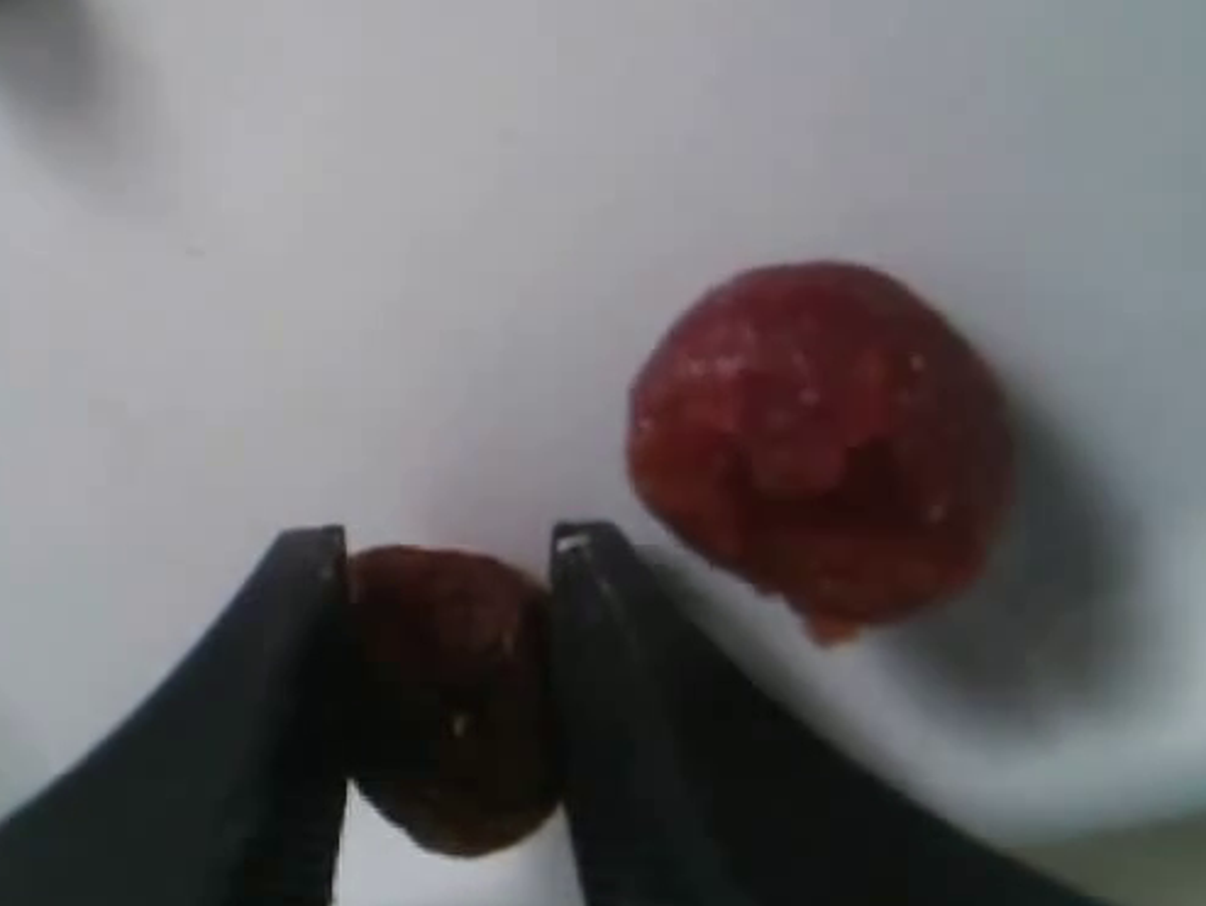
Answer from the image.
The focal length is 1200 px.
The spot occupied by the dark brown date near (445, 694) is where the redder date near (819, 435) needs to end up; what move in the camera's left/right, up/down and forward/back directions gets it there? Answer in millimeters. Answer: Left 26 millimetres, down 25 millimetres, forward 21 millimetres.
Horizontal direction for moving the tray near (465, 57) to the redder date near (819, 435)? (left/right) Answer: Right.
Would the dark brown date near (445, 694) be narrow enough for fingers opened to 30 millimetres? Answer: Yes.
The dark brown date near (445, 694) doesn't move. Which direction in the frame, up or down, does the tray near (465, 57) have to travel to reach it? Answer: Down.
